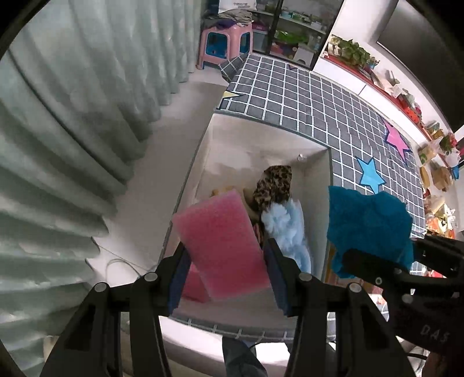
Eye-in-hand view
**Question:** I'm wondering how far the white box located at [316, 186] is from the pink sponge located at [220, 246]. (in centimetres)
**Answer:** It's about 23.4 cm.

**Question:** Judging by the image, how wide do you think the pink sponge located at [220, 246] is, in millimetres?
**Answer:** Looks like 42 mm.

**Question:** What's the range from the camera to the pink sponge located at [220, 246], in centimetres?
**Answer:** The depth is 10.4 cm.

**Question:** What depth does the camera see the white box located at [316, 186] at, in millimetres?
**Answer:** Its depth is about 274 mm.

